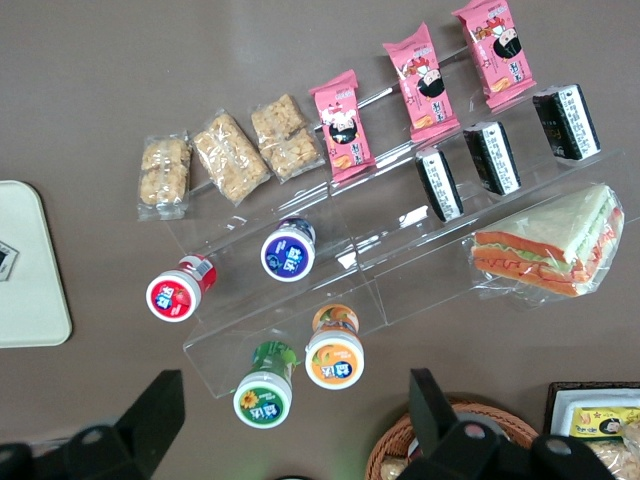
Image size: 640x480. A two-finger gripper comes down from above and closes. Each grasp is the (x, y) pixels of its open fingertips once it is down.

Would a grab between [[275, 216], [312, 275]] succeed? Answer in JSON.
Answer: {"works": true}

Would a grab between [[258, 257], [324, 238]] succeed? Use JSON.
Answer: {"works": true}

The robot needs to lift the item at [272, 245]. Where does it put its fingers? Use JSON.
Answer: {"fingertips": [[260, 234], [321, 263]]}

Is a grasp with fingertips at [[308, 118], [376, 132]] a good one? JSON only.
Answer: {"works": true}

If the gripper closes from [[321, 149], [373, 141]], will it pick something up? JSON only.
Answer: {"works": true}

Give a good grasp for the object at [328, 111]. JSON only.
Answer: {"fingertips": [[317, 140], [371, 129]]}

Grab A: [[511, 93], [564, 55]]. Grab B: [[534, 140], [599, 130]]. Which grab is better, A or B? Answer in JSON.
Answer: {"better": "B", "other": "misses"}

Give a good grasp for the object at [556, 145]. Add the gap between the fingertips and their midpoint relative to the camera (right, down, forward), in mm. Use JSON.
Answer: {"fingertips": [[530, 134], [600, 126]], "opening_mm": 75, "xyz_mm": [263, -120, 417]}

